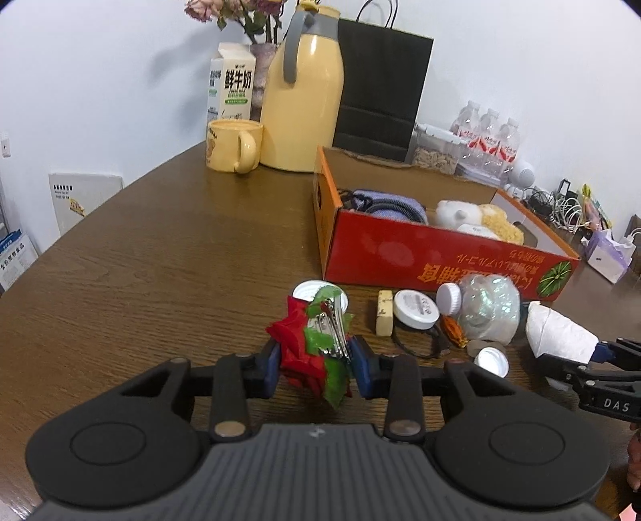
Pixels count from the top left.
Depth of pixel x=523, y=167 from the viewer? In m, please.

0.632 m or so.

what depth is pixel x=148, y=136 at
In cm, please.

Around 70.9 cm.

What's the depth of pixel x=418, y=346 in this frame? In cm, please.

Pixel x=418, y=346 sits about 21.8 cm away.

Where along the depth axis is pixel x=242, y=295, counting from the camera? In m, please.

The depth is 0.234 m.

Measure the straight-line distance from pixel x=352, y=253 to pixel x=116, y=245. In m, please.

~0.235 m

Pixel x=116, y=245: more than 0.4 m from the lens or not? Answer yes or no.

No.

